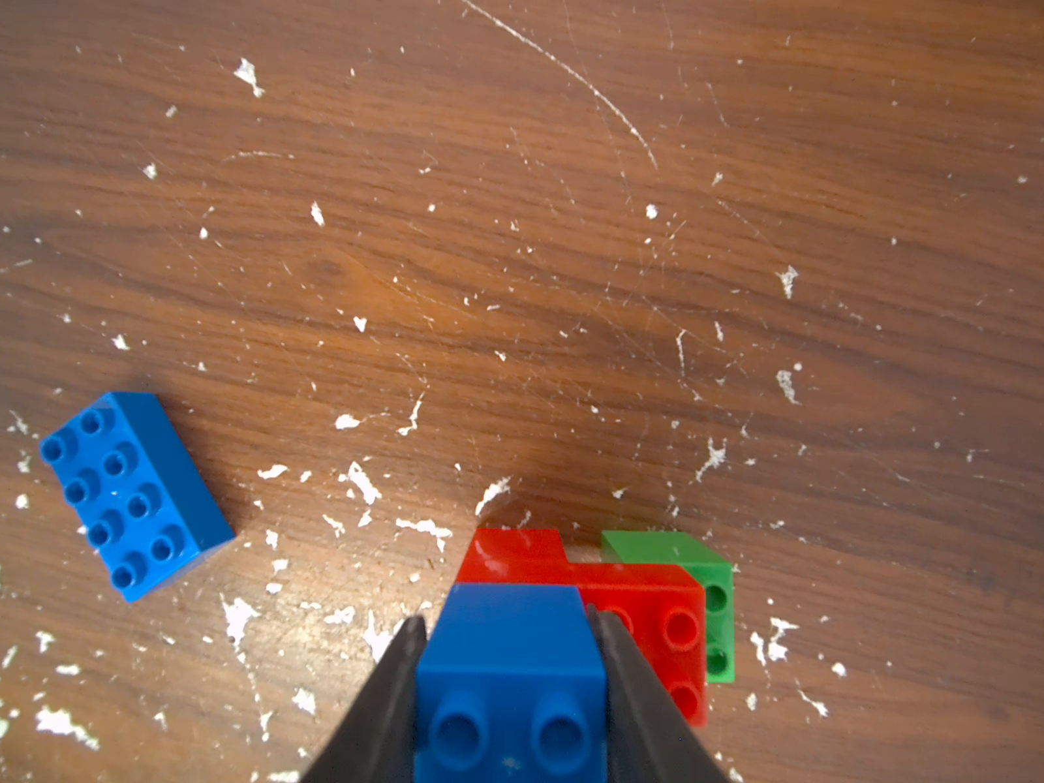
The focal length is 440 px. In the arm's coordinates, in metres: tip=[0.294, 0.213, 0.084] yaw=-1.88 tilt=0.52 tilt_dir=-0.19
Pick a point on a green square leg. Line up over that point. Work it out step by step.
Green square leg: at (655, 547)
Where the gripper would land: (497, 645)
Gap right in the picture ≈ 0.049 m
Gap up in the picture ≈ 0.007 m
Picture right, in the arm's axes = (cos(yaw), sin(yaw)) = (cos(-1.88), sin(-1.88)) = (-0.304, -0.953)
Picture up, in the arm's axes = (-sin(yaw), cos(yaw)) = (0.953, -0.304)
Move = gap right × picture right + gap up × picture up = 0.049 × (-0.304, -0.953) + 0.007 × (0.953, -0.304) = (-0.008, -0.049) m
Goal = tip + move = (0.294, 0.213) + (-0.008, -0.049) = (0.286, 0.164) m
Distance to move = √((-0.008)² + (-0.049)²) = 0.050 m
Lined up already (within 0.02 m)? 0.050 ≥ 0.02, so no
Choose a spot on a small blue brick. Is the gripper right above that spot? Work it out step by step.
Small blue brick: at (133, 487)
Where the gripper would land: (497, 645)
Gap right in the picture ≈ -0.133 m
Gap up in the picture ≈ 0.022 m
Picture right, in the arm's axes = (cos(yaw), sin(yaw)) = (cos(-1.88), sin(-1.88)) = (-0.304, -0.953)
Picture up, in the arm's axes = (-sin(yaw), cos(yaw)) = (0.953, -0.304)
Move = gap right × picture right + gap up × picture up = -0.133 × (-0.304, -0.953) + 0.022 × (0.953, -0.304) = (0.061, 0.120) m
Goal = tip + move = (0.294, 0.213) + (0.061, 0.120) = (0.355, 0.333) m
Distance to move = √(0.061² + 0.120²) = 0.135 m
Lined up (within 0.02 m)? 0.135 ≥ 0.02, so no
